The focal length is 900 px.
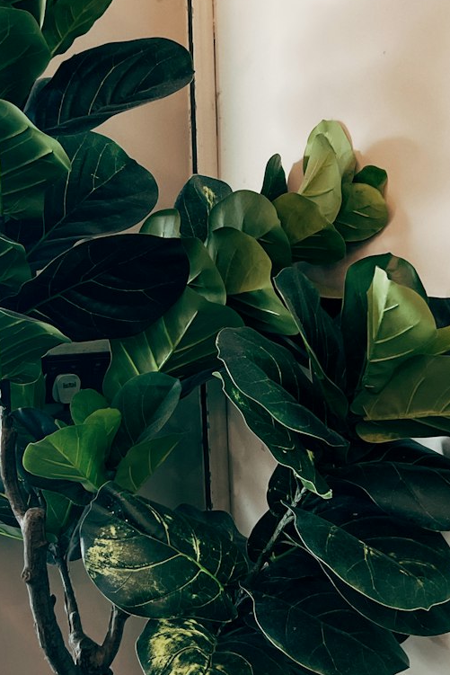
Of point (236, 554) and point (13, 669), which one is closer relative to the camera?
point (236, 554)

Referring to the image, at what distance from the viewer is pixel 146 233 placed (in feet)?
3.93

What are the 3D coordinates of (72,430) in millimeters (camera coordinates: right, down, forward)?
(-170, 104, 988)

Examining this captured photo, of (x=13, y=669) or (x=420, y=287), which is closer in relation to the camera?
(x=420, y=287)

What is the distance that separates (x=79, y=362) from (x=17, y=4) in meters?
0.64

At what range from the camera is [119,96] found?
1066 millimetres

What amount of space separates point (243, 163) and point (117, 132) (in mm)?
224

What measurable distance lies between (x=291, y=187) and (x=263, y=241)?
0.23 m

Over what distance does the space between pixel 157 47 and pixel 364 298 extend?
1.25 feet

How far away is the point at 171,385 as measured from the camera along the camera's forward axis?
1.02 m

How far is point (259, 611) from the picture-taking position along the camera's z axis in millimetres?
944

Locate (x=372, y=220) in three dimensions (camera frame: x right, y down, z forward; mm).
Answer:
(181, -144, 1141)

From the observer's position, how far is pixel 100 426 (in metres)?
1.00

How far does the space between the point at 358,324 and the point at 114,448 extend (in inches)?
12.8

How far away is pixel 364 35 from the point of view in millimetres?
1165

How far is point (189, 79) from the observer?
3.50 ft

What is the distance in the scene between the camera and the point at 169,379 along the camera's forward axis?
102 cm

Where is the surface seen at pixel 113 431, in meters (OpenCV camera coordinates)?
(-0.13, 0.11, 1.02)

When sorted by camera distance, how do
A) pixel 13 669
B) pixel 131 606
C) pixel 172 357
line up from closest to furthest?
pixel 131 606 < pixel 172 357 < pixel 13 669

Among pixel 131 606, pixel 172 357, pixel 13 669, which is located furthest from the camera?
pixel 13 669

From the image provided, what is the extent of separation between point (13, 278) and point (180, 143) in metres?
0.64

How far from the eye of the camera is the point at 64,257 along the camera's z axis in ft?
3.37

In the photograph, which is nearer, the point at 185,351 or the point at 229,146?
the point at 185,351
